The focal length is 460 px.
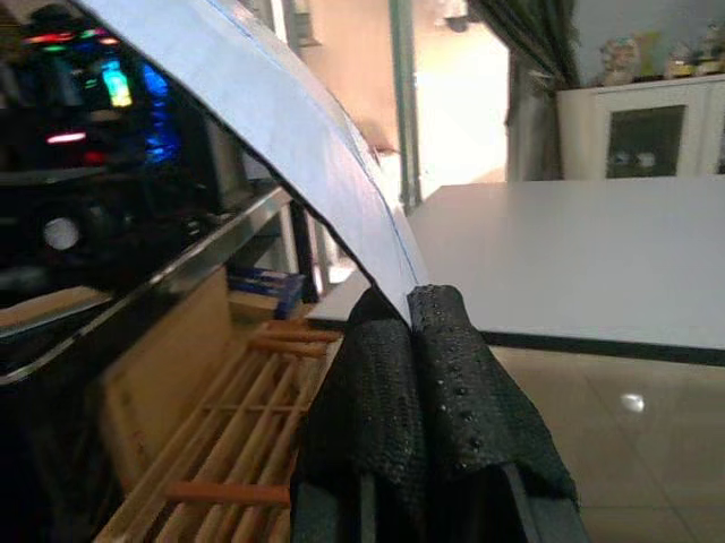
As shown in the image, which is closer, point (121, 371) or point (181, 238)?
point (121, 371)

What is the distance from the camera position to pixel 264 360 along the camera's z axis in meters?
0.862

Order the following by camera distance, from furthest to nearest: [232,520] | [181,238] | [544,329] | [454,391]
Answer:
1. [181,238]
2. [232,520]
3. [544,329]
4. [454,391]

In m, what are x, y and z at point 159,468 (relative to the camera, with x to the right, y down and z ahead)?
(-0.278, 0.269, 0.618)

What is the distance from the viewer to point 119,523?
0.539 metres

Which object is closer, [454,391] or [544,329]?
[454,391]

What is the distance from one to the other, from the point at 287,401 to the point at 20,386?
0.378m

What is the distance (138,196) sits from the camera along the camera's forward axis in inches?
35.95

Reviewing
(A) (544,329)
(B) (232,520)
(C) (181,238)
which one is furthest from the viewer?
(C) (181,238)

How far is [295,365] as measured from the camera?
827 mm

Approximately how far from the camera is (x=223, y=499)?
0.539 metres

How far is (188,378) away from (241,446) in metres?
0.211

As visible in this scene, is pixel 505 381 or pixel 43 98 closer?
pixel 505 381

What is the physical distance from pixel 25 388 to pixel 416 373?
53.8cm

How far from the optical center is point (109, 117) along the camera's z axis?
0.960 metres

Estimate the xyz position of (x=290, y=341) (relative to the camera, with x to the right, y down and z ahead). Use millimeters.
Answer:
(-144, 136, 878)

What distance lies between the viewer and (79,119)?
952 millimetres

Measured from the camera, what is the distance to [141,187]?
3.005ft

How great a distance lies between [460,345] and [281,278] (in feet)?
3.791

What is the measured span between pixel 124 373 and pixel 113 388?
2.9 centimetres

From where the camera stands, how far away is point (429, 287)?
0.087 meters

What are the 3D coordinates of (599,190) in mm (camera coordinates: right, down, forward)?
(443, -150, 876)

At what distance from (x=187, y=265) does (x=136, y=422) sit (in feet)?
0.871
